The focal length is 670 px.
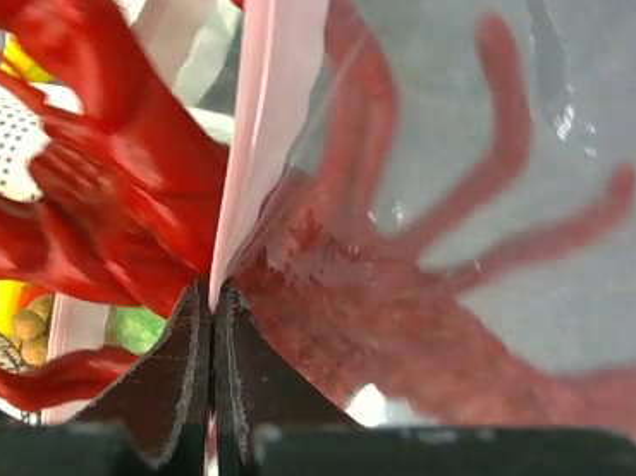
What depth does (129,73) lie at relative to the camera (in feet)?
0.421

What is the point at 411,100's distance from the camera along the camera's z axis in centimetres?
35.7

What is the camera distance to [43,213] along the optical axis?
14.7cm

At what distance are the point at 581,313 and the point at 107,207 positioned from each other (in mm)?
293

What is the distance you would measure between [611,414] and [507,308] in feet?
0.252

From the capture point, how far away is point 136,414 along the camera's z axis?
0.259 ft

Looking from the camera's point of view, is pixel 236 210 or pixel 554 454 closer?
pixel 554 454

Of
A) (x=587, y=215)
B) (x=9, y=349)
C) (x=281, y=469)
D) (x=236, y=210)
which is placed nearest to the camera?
(x=281, y=469)

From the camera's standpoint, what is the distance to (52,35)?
120 mm

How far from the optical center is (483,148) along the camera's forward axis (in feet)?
1.178

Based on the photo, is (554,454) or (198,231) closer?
(554,454)

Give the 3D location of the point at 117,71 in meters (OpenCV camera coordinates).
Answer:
(-0.039, -0.033, 0.126)

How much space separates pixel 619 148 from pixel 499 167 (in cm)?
6.0

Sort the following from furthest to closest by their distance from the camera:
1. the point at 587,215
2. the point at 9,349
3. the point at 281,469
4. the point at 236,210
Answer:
the point at 9,349, the point at 587,215, the point at 236,210, the point at 281,469

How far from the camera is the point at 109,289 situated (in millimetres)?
148

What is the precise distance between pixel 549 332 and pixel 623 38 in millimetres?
157

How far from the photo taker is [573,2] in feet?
1.183

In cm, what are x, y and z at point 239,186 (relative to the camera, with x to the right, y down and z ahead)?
(-1.7, -1.1, 14.4)

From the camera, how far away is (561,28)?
359 millimetres

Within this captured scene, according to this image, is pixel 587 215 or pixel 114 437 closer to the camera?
pixel 114 437

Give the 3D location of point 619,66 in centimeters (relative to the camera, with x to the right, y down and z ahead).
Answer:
(15.2, -8.8, 36.1)

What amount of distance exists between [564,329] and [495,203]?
7.6cm
